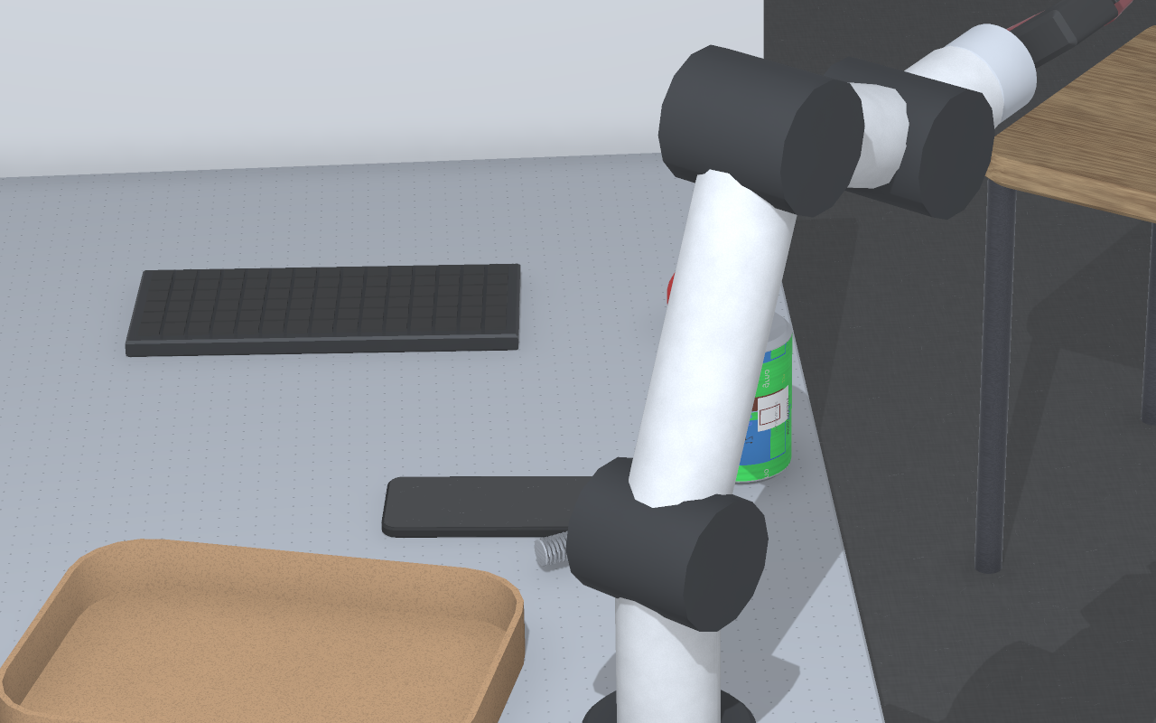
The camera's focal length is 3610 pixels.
| sensor-to-phone at (480, 506) distance | 2.53 m |
| the point at (92, 605)/the keyboard at (326, 310) closer to camera | The point at (92, 605) |
| the point at (175, 321) distance to camera | 2.79 m |
| depth to the point at (518, 457) | 2.61 m |
| the point at (60, 660) depth estimate | 2.37 m |
| the point at (38, 706) z distance from camera | 2.32 m |
